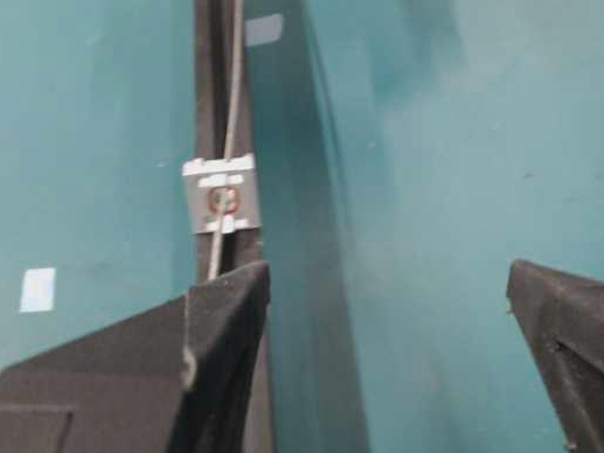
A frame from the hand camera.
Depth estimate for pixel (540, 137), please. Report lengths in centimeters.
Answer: 30.3 cm
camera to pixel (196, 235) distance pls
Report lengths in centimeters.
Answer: 23.0 cm
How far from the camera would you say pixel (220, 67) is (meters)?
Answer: 0.282 m
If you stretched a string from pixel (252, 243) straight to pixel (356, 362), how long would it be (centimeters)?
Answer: 5.3 cm
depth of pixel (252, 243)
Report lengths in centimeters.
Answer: 22.7 cm
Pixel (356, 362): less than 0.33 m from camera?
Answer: yes
